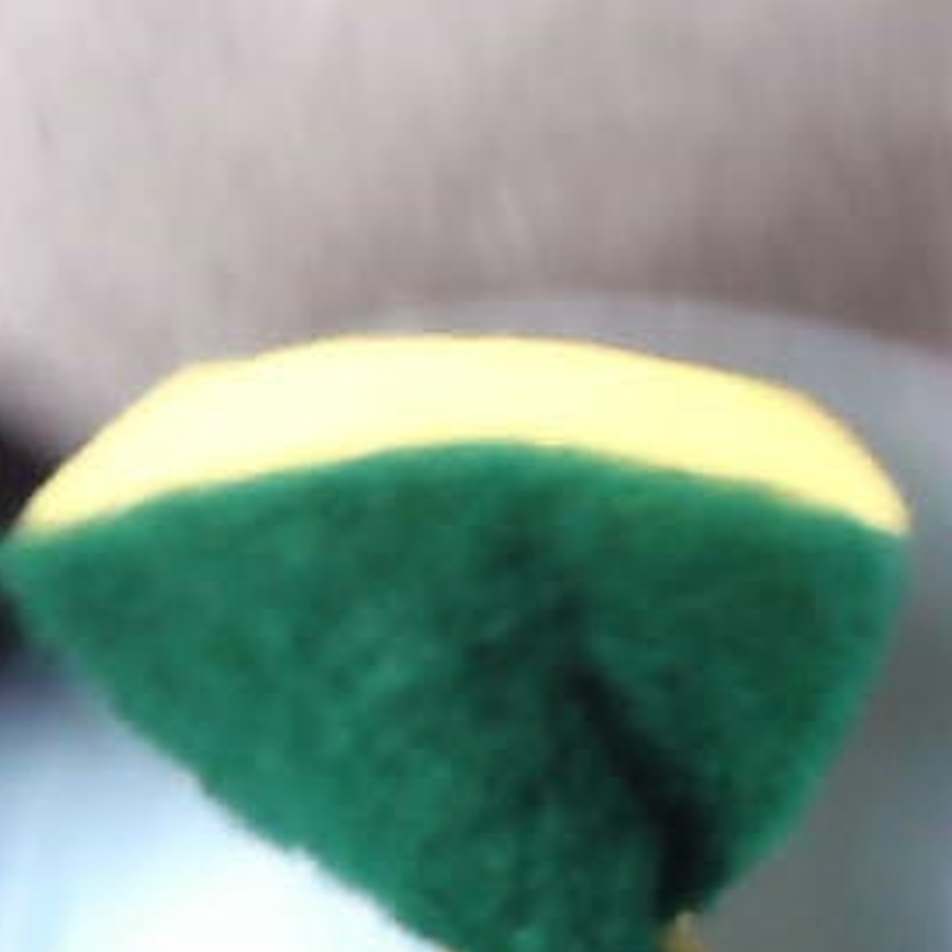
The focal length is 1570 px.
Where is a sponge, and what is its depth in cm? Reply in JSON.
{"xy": [512, 621], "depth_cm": 10.9}
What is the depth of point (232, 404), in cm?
12.2
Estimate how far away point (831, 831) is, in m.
0.257
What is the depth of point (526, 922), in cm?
10.9
